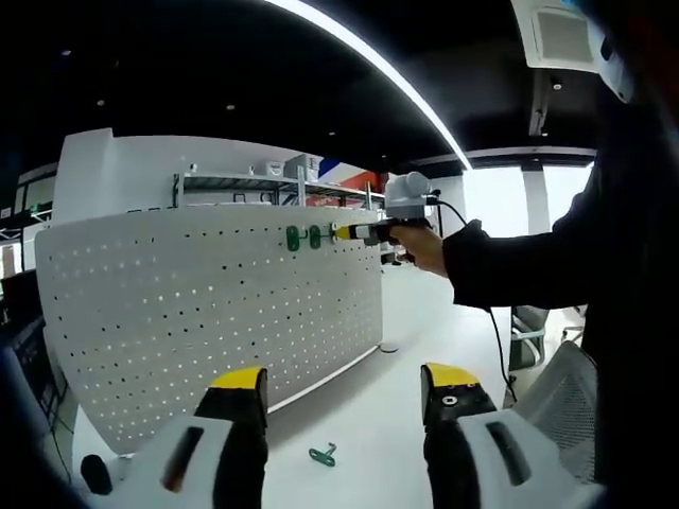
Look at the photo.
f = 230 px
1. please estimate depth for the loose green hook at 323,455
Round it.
0.23 m
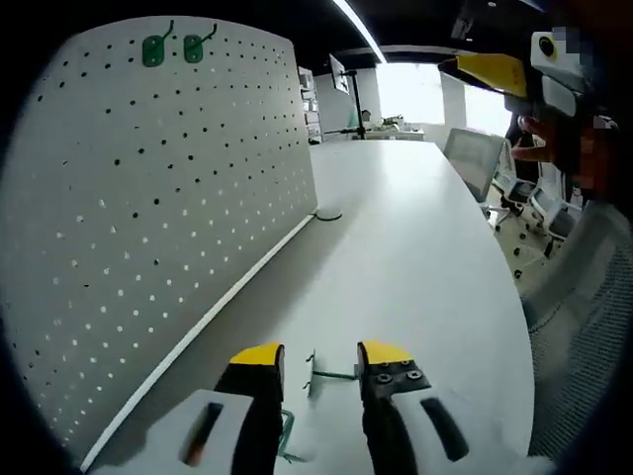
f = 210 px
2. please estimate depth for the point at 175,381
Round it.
0.15 m
